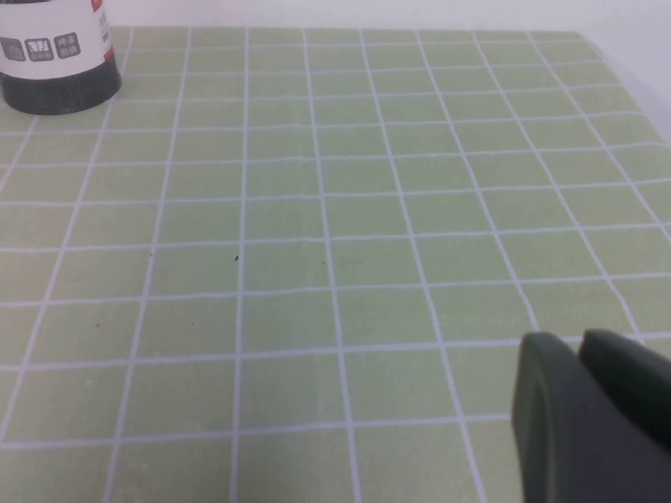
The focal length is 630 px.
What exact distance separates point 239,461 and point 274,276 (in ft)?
0.365

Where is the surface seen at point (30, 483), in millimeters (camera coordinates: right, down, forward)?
(-121, 87, 256)

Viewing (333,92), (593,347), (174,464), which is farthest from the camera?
(333,92)

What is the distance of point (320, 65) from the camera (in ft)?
1.735

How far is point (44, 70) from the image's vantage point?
0.438 meters

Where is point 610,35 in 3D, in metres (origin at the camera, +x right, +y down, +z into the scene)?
(0.253, -0.210, 0.585)

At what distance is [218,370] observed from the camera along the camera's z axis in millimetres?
300

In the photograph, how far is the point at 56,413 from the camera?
281mm

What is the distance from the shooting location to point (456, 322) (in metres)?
0.326

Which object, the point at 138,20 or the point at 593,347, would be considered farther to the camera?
the point at 138,20

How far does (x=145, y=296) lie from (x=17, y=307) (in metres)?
0.062

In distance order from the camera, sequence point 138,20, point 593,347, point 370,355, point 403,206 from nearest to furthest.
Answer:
point 593,347, point 370,355, point 403,206, point 138,20

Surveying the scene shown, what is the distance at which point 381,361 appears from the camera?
30.6 centimetres

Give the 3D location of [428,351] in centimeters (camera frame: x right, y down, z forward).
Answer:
(4.6, 4.2, 31.2)

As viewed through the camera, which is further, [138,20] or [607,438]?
[138,20]

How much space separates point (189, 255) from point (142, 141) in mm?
124

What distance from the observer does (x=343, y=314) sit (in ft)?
1.076

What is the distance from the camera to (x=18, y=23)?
0.417m

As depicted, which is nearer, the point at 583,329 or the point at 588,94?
the point at 583,329

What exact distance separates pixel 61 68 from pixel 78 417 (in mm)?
270

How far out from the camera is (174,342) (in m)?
0.311

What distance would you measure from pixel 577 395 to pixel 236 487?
0.640 ft

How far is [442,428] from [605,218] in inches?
7.48
